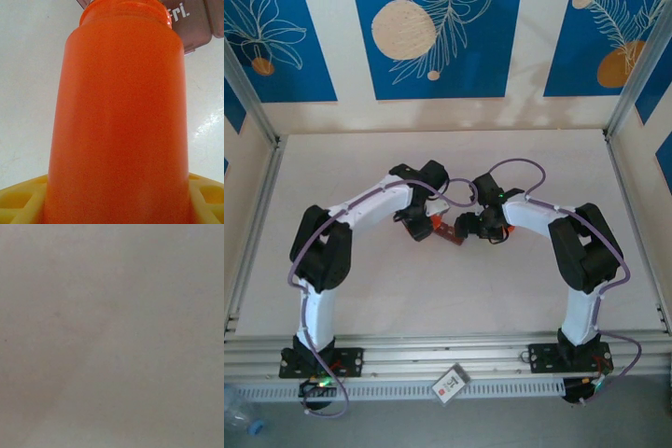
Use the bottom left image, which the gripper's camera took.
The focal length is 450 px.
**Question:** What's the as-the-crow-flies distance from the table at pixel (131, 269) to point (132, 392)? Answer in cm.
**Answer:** About 2.4 cm apart.

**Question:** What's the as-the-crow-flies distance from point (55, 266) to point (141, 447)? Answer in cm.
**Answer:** About 4.1 cm apart.

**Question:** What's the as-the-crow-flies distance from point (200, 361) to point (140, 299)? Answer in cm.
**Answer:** About 1.6 cm apart.

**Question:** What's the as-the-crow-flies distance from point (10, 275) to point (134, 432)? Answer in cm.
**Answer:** About 4.1 cm apart.

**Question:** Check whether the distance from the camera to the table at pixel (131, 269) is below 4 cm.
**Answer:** No.

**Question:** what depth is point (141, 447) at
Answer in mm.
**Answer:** I'd estimate 93 mm.

